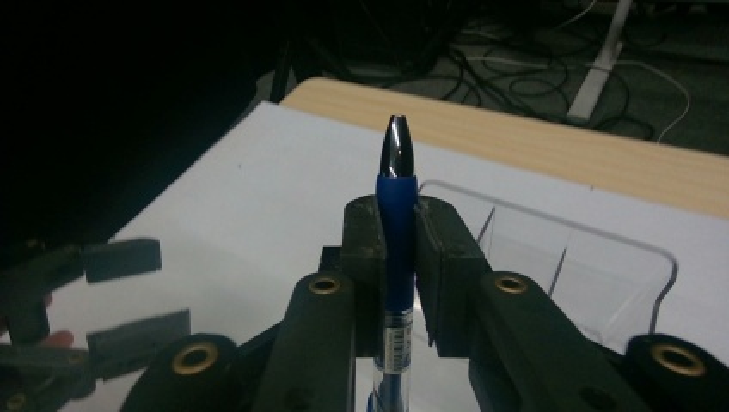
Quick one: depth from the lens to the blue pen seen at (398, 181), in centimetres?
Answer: 9.7 centimetres
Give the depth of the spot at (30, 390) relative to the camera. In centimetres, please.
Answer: 14.1 centimetres
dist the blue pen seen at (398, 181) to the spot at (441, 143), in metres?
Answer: 0.338 metres
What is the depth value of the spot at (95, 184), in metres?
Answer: 1.066 metres
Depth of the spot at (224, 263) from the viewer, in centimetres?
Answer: 34.0 centimetres
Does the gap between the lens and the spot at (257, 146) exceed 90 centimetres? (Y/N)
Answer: N
